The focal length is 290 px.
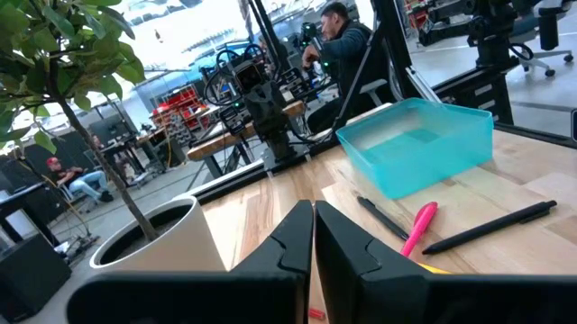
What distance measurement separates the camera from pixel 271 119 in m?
0.715

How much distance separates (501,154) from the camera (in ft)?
1.397

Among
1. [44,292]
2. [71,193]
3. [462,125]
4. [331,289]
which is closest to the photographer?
[331,289]

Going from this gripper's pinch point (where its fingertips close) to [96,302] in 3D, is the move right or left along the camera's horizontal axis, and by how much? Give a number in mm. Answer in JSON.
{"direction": "left", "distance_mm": 34}

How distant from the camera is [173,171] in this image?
580.0 centimetres

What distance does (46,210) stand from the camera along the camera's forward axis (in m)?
4.297

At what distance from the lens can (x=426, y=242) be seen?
1.095 ft

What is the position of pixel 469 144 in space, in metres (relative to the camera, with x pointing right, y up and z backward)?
(0.253, 0.028, -0.410)

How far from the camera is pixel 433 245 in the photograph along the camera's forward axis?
31.8 centimetres

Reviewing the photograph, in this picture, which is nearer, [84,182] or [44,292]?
[44,292]

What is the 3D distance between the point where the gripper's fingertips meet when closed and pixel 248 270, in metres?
0.054

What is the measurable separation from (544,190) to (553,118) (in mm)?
2378

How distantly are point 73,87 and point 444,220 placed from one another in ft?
1.484

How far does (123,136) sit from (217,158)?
12.784 feet

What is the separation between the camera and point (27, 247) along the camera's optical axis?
3.025m

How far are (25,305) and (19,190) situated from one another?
1945mm

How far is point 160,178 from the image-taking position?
19.031ft

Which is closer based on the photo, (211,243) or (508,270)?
(508,270)

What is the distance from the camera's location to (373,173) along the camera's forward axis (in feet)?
1.436

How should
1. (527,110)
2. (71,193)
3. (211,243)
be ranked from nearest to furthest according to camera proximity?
(211,243), (527,110), (71,193)

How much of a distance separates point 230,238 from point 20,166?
5176mm

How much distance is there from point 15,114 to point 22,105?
11 mm

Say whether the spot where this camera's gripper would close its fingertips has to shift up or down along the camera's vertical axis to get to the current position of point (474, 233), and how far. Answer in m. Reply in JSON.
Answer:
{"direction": "down", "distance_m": 0.055}

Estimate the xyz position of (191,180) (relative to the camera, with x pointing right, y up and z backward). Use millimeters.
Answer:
(-1585, -256, -4669)

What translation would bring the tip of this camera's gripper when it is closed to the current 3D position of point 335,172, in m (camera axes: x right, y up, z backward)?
(0.085, 0.003, -0.505)

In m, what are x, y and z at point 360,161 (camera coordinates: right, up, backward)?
(0.122, 0.005, -0.512)

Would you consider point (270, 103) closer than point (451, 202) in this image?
No
